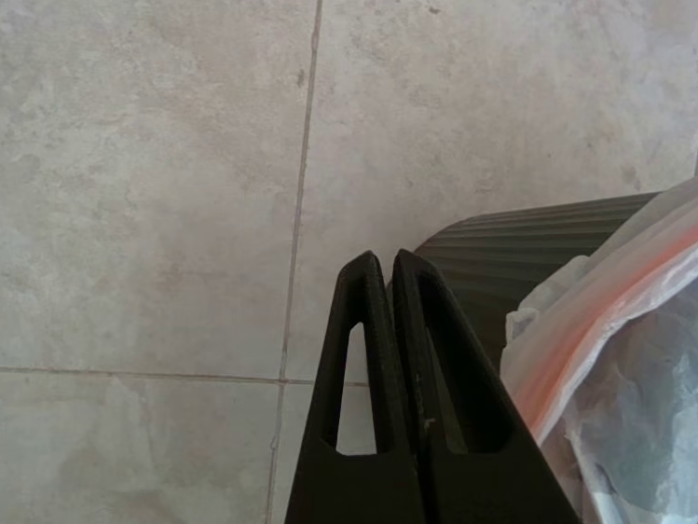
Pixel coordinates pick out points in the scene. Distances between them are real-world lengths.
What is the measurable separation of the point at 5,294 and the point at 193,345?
0.377 ft

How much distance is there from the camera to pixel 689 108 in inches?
18.76

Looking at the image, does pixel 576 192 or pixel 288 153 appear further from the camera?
pixel 576 192

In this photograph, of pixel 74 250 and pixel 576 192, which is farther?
pixel 576 192

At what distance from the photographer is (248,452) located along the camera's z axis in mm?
400

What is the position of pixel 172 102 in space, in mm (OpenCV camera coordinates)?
(-109, -98, 375)

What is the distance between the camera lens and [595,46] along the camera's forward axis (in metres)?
0.452

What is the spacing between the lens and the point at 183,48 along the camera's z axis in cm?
37.5

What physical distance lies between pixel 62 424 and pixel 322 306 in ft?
0.592

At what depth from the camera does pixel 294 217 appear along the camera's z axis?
400 mm

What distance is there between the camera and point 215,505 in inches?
15.59

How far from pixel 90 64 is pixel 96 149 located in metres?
0.049

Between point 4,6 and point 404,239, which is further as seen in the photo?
point 404,239

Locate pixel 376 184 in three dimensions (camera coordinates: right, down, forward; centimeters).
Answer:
(1.7, -5.2, 41.4)

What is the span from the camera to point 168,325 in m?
0.382

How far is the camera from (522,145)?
1.447ft

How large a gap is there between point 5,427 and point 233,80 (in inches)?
10.08
